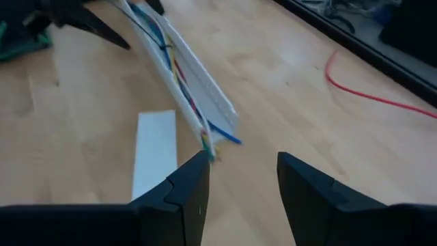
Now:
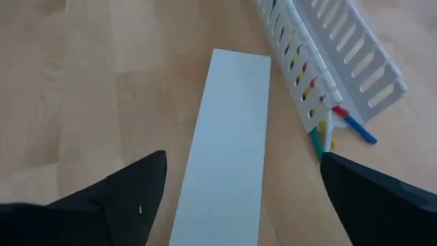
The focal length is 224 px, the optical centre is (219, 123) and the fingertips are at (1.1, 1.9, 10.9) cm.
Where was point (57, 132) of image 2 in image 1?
[49, 188]
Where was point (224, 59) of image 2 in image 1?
[146, 117]
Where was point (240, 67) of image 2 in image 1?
[157, 121]
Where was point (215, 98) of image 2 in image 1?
[144, 143]
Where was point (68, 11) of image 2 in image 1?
[37, 110]
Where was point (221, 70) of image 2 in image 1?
[145, 125]
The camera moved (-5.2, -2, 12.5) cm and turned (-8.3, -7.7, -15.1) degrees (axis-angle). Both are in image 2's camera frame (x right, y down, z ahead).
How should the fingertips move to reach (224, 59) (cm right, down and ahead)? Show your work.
In image 1: (146, 117)
Lens distortion: small
Corrected for the turn = (146, 117) rotated by (8.3, 7.7, 15.1) degrees = (185, 70)
Shift in x = 185 - 224 = -39 px
Pixels from centre = 185 - 219 = -34 px
Depth = (focal length * move right - pixels from centre * move ahead) / shift = (224 * (-5.2) - (-34) * 12.5) / (-39) = (-1164.8 - (-425)) / (-39) = -739.8 / (-39) = 19.0 cm
Right of the camera = (x - centre x) * depth / focal length = (224 - 219) * 19.0 / 224 = 0.4 cm
Down from the camera = (y - centre y) * depth / focal length = (59 - 123) * 19.0 / 224 = -5.4 cm
From the fingertips = (right, down, depth) - fingertips = (0.4, -5.4, 19.0) - (1.1, 1.9, 10.9) = (-0.7, -7.3, 8.1) cm
Between the fingers? no
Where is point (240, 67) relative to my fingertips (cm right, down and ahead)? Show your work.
In image 1: (157, 121)
Lens distortion: small
Corrected for the turn = (157, 121) rotated by (8.3, 7.7, 15.1) degrees = (194, 77)
Shift in x = 194 - 240 = -46 px
Pixels from centre = 194 - 219 = -25 px
Depth = (focal length * move right - pixels from centre * move ahead) / shift = (224 * (-5.2) - (-25) * 12.5) / (-46) = (-1164.8 - (-312.5)) / (-46) = -852.3 / (-46) = 18.5 cm
Right of the camera = (x - centre x) * depth / focal length = (240 - 219) * 18.5 / 224 = 1.7 cm
Down from the camera = (y - centre y) * depth / focal length = (67 - 123) * 18.5 / 224 = -4.6 cm
From the fingertips = (right, down, depth) - fingertips = (1.7, -4.6, 18.5) - (1.1, 1.9, 10.9) = (0.6, -6.5, 7.6) cm
Between the fingers? no
